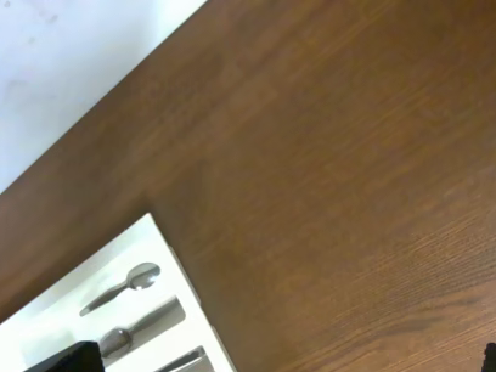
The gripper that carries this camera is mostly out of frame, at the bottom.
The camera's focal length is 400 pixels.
From the fingertips, the distance to the spoon @ (141,275) comes to 16.1 inches.
